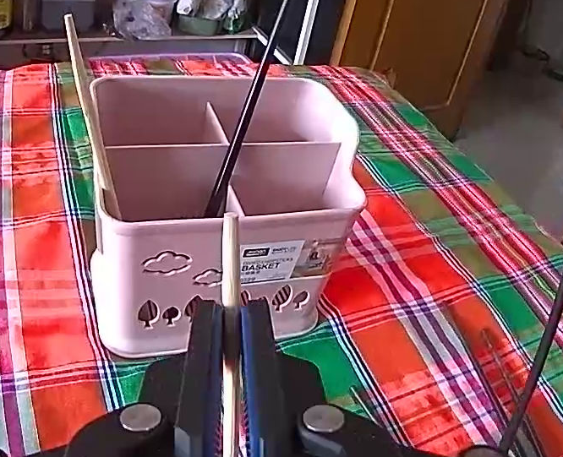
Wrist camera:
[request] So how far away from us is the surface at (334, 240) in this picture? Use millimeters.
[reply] 299
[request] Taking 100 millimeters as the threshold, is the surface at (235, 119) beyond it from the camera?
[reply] Yes.
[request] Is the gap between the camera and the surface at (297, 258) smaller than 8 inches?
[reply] No.
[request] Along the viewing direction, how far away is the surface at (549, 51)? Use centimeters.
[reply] 341.9
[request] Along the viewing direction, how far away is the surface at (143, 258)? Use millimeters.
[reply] 257
